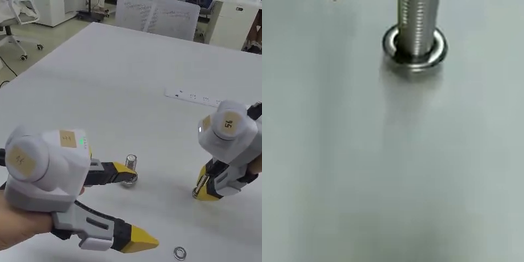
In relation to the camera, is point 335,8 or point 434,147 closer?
point 434,147

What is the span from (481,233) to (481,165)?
0.036 m

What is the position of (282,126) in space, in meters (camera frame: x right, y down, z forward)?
(-0.065, -0.004, 0.158)

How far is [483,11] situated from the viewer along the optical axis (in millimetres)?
191

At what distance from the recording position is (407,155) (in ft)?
0.487

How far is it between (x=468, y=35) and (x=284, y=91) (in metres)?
0.125

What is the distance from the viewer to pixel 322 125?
157mm

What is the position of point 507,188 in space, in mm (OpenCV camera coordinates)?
(61, 29, 139)

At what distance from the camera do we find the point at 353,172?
0.146 m

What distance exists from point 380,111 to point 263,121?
0.236 feet

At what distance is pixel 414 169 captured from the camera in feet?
0.476

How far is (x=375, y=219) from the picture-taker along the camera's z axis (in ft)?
0.445

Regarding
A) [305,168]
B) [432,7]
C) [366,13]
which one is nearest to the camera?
[432,7]

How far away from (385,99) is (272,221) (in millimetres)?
93

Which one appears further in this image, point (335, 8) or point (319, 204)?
point (335, 8)

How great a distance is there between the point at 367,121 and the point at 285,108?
0.052m

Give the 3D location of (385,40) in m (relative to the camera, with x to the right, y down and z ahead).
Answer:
(-0.005, -0.053, 0.160)

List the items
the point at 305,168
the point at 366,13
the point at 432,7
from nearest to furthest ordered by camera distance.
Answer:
the point at 432,7 < the point at 305,168 < the point at 366,13

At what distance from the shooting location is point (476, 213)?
13.5 centimetres

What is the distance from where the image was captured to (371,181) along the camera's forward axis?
0.143 m

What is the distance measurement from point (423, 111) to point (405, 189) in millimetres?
46

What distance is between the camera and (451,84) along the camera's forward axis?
0.541 ft
